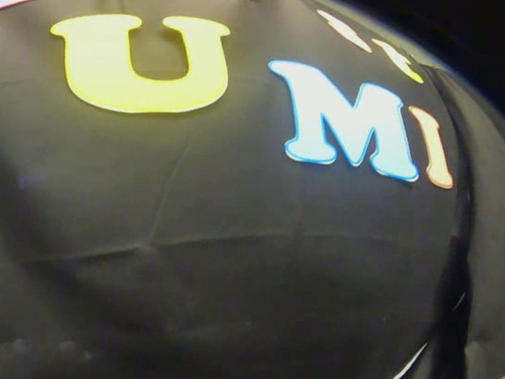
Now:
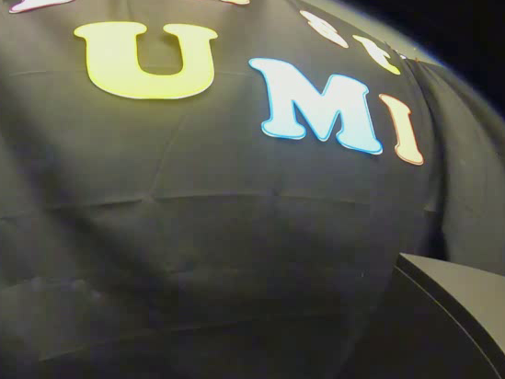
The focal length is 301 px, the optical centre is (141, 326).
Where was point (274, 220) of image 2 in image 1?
[295, 265]
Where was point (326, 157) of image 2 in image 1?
[357, 186]
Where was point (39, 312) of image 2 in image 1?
[24, 375]
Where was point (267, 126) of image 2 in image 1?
[292, 147]
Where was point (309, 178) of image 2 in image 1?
[337, 213]
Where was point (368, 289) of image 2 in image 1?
[388, 331]
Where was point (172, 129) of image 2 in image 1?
[176, 153]
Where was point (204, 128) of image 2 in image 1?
[217, 152]
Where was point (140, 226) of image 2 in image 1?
[137, 280]
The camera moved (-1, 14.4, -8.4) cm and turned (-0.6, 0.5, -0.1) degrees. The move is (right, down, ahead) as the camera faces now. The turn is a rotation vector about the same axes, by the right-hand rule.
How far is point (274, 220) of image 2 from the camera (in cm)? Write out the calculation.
Same point in image 1: (295, 265)
Lens distortion: too large to triangulate
Estimated depth: about 63.3 cm
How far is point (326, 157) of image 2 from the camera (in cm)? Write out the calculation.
Same point in image 1: (357, 186)
Lens distortion: too large to triangulate
Estimated depth: about 53.5 cm
